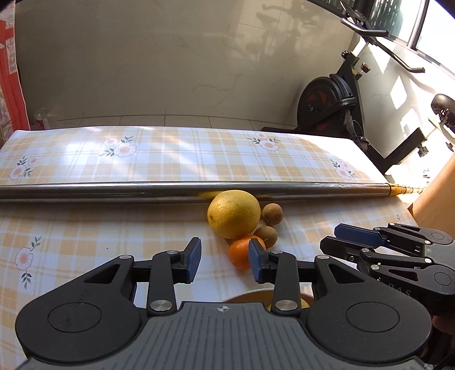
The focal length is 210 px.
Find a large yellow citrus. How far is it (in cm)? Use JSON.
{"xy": [234, 211], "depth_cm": 21.8}
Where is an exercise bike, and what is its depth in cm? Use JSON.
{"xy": [329, 109], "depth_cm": 101.9}
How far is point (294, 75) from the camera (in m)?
1.261
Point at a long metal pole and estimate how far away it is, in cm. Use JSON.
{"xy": [141, 191], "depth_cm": 24.3}
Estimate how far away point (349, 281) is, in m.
0.073
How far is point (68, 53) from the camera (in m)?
0.816
